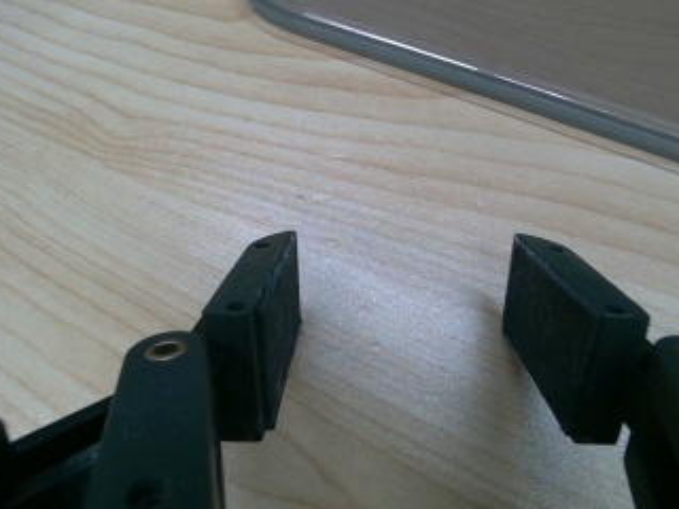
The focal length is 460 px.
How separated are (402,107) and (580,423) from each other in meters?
0.104

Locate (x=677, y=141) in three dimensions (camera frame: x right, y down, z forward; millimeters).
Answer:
(99, -33, 128)

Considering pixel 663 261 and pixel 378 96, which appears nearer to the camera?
pixel 663 261

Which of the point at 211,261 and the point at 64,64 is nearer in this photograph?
the point at 211,261

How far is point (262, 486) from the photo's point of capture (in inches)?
3.61

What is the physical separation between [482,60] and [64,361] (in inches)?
5.72

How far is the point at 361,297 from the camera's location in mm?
111

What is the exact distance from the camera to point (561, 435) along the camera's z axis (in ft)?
0.305

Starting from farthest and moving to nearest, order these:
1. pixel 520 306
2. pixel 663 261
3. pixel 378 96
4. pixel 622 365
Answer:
pixel 378 96 → pixel 663 261 → pixel 520 306 → pixel 622 365

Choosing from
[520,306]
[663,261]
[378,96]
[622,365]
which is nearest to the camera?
[622,365]

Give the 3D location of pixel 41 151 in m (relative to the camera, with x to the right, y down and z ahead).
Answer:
(-0.087, -0.030, 0.139)

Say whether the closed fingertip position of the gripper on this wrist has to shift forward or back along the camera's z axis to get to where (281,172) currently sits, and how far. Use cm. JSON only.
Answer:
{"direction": "forward", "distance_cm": 1.9}

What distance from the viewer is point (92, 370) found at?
10.5cm

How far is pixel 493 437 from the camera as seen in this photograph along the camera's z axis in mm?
94

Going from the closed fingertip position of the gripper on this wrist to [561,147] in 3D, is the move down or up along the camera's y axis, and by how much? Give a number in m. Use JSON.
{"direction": "up", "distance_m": 0.038}

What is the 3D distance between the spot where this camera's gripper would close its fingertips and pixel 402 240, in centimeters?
1.2

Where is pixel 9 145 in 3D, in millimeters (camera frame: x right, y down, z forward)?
(-97, -32, 141)

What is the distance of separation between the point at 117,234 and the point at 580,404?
11.2cm

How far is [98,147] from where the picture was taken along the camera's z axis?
0.138 meters

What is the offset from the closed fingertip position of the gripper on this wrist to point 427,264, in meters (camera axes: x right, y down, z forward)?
(0.007, -0.004, 0.003)

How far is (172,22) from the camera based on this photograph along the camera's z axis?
0.167 meters

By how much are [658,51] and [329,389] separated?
154 millimetres

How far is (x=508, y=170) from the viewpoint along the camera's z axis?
0.419 ft

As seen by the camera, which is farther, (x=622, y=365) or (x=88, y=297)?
(x=88, y=297)

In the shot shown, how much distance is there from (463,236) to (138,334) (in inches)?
3.23

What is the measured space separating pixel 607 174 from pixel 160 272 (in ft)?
0.404

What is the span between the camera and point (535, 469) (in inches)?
3.55
